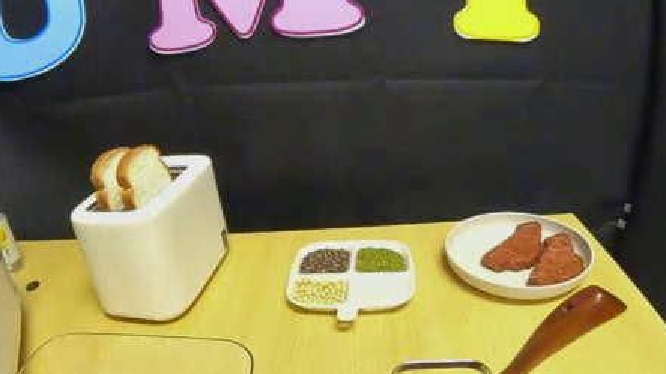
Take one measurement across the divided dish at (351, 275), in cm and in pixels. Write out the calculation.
Physical span ≈ 16.4 cm
Opposite edges: (286, 283), (415, 279)
Apparent span = √((415 - 286)² + (283 - 279)²) = 129 px
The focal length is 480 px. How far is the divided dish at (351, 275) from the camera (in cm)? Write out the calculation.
Depth = focal length · physical span / apparent span = 480 · 16.4 / 129 = 61.0 cm
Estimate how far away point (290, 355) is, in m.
0.49
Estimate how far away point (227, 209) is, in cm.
87.1
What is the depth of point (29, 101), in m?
0.78
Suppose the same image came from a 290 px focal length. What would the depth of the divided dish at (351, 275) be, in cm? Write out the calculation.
Depth = focal length · physical span / apparent span = 290 · 16.4 / 129 = 36.9 cm
